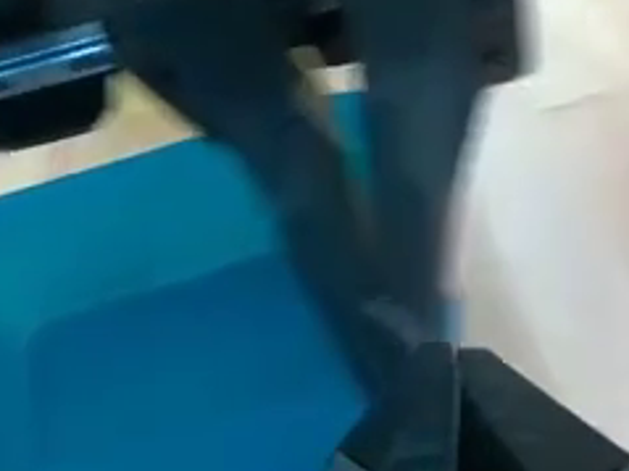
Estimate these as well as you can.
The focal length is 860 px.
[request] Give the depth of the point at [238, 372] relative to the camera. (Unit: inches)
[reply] About 13.4 in
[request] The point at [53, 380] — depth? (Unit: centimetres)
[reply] About 36.1 cm
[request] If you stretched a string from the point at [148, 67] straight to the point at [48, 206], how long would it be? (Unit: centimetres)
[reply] About 20.4 cm
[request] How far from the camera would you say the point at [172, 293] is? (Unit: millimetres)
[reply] About 374 mm
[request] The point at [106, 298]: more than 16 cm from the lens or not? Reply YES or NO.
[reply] YES
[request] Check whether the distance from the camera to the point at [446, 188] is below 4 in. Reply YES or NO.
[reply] NO
